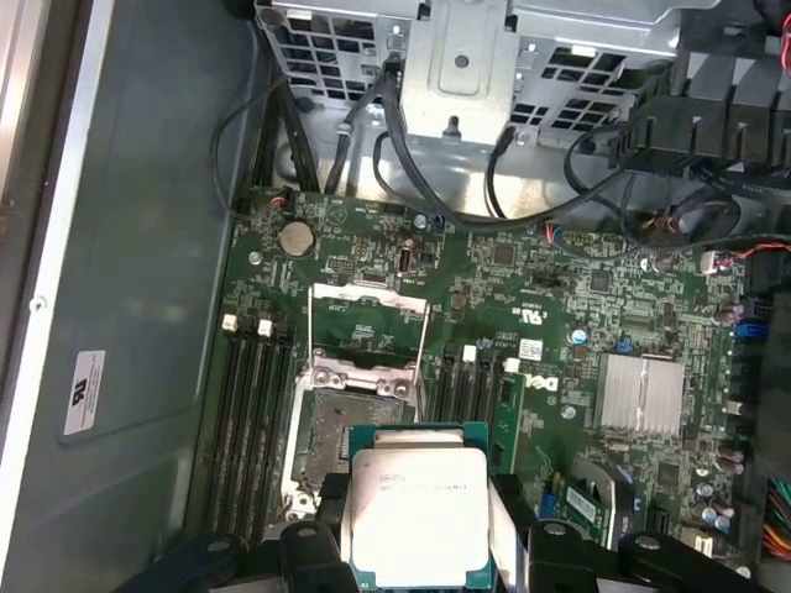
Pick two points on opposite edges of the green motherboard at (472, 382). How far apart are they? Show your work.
True size ≈ 30.0 cm
Opposite edges: (211, 360), (726, 405)
Apparent size = √((726 − 211)² + (405 − 360)²) = 517 px
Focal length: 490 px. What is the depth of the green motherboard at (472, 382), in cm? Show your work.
Distance from the camera = focal length × true size ÷ apparent size = 490 × 30.0 ÷ 517 = 28.4 cm
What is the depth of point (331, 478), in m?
0.15
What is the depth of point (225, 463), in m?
0.28
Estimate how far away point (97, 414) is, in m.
0.19
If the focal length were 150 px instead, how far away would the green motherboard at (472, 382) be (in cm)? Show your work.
Distance from the camera = focal length × true size ÷ apparent size = 150 × 30.0 ÷ 517 = 8.7 cm
